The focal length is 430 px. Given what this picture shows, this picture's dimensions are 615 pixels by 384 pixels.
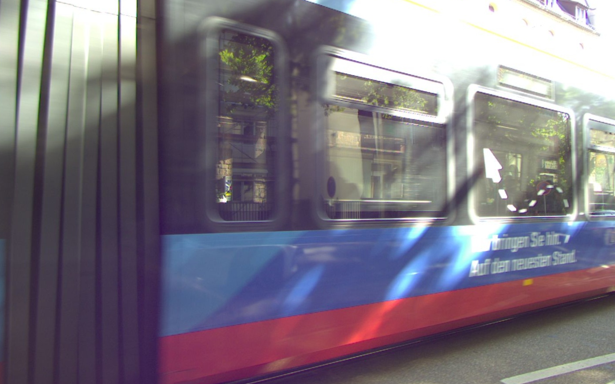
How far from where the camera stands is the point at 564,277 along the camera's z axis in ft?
17.4

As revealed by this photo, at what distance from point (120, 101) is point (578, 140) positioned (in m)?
5.58

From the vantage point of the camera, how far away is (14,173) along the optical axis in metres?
1.99

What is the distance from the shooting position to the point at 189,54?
262 cm

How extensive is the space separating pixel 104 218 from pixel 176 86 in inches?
35.4

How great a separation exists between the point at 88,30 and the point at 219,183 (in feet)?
3.66

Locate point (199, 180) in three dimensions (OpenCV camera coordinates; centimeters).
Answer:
(-69, -7, 273)

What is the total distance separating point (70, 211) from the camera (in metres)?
2.15

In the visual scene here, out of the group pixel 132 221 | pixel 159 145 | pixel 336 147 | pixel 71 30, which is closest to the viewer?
pixel 71 30

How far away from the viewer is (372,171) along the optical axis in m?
3.35

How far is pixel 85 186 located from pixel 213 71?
1088 mm

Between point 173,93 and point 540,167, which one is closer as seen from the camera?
point 173,93

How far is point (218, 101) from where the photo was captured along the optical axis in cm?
279

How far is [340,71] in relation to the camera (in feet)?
10.8

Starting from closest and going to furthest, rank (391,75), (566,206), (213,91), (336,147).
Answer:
(213,91), (336,147), (391,75), (566,206)

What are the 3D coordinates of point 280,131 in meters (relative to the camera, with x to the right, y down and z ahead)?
(-0.19, -0.39, 2.93)

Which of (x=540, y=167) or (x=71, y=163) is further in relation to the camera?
(x=540, y=167)

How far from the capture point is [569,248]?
5.28 m

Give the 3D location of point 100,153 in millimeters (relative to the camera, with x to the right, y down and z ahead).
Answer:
(-1084, -193, 2195)

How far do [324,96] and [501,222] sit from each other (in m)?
2.35

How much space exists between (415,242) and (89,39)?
2778mm

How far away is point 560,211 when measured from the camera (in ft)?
16.7

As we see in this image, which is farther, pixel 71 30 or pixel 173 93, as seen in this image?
pixel 173 93
